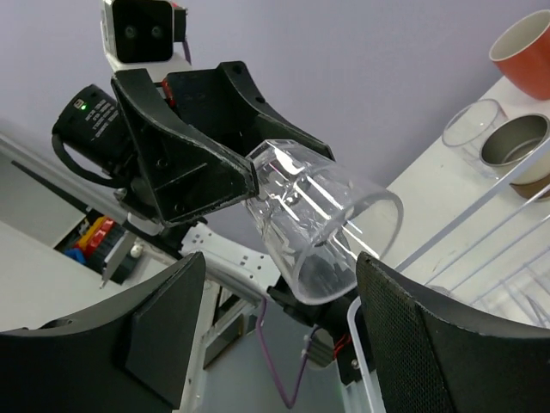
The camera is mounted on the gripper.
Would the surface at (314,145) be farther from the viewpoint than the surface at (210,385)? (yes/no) No
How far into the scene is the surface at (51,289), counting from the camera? Roughly 2.535 m
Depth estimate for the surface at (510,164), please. Roughly 0.381 m
